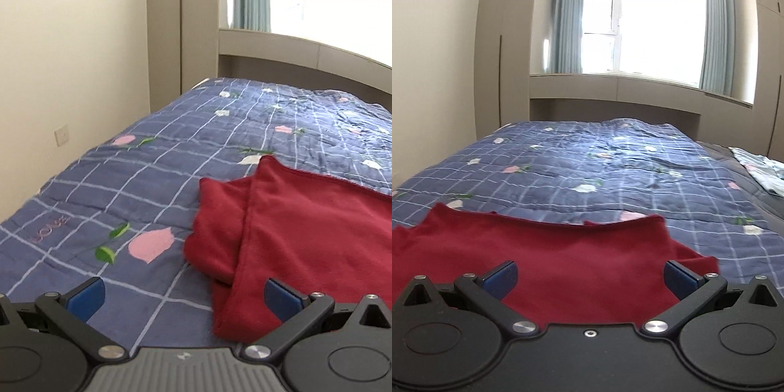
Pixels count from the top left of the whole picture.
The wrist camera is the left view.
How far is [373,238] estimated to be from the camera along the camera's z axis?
0.736 ft

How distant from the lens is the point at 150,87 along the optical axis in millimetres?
1882

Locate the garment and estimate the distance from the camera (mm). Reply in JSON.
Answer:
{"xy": [332, 242], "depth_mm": 217}

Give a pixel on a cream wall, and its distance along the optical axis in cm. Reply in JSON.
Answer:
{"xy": [13, 87], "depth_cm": 78.2}

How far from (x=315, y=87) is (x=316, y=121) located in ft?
4.087

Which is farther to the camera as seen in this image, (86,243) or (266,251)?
(86,243)

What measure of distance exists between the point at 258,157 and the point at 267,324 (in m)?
0.308

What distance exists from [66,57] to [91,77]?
241 mm

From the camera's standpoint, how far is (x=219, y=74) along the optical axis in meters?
1.707

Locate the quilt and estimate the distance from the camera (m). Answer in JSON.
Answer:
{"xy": [101, 202], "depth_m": 0.294}

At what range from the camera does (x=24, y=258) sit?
20.6 centimetres

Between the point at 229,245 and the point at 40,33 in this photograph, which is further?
the point at 40,33

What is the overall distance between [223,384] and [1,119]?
3.798 feet

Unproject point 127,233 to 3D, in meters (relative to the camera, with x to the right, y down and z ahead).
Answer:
(-0.071, 0.038, 0.251)

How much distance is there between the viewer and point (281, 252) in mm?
201

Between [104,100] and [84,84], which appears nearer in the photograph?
[84,84]

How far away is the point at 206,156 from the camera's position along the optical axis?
1.313ft

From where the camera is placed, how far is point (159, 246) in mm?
235

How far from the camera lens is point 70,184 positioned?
12.89 inches

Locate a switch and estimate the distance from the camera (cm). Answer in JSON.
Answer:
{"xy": [62, 135], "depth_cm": 115.0}

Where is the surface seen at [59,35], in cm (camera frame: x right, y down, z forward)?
(-65.9, -82.3, 91.2)
